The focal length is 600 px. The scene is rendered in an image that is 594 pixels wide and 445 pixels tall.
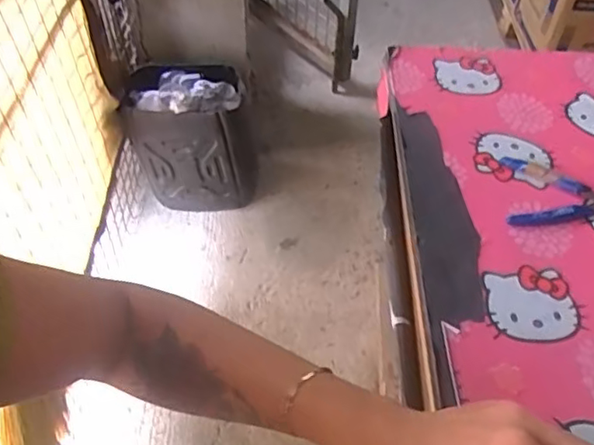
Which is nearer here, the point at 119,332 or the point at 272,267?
the point at 119,332

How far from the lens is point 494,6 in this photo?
2560 mm

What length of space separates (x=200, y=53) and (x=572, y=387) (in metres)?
1.43

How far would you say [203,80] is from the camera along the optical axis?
1.53 m

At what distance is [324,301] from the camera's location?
1.60 meters

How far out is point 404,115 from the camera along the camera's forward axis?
2.214 ft

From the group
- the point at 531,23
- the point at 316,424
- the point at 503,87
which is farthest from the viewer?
the point at 531,23

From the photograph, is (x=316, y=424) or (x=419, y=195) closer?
(x=316, y=424)

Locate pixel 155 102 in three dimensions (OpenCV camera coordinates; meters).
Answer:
(-0.370, -0.317, 1.560)

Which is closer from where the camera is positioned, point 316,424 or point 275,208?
point 316,424

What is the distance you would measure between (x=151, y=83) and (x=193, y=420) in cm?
83.6

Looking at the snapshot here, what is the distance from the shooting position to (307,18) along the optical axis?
217.0cm

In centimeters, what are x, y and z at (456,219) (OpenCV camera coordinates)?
(15.5, -0.4, 57.7)

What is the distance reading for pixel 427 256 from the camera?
54.9 cm

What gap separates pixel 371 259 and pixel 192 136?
22.91 inches

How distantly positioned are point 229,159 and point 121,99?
30.6 cm

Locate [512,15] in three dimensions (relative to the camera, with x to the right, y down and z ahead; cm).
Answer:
(84.9, -81.9, 229.8)

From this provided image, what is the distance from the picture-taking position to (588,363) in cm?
49.2

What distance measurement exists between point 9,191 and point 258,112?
1.10 metres

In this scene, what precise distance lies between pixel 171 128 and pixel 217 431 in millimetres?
714

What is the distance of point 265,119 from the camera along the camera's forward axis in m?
1.98

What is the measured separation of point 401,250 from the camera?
570 mm

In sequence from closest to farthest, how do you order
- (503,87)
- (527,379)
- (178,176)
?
1. (527,379)
2. (503,87)
3. (178,176)
